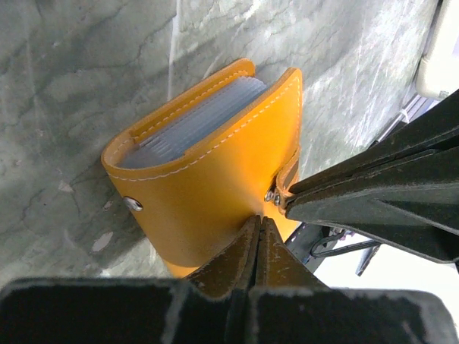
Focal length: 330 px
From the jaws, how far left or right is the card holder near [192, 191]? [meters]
Left 0.020 m.
